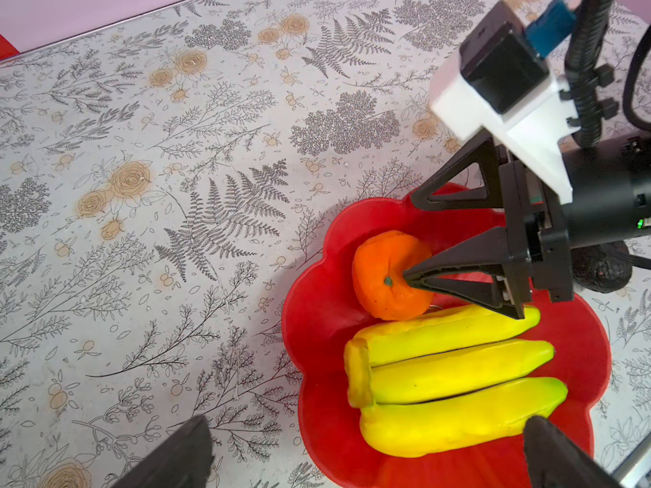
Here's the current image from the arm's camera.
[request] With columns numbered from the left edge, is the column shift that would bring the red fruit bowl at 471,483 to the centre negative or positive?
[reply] negative
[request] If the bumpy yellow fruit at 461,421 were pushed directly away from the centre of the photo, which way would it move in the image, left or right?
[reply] right
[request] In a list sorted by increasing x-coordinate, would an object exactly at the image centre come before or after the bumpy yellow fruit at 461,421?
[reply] before
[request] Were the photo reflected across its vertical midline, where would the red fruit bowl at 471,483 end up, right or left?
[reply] left
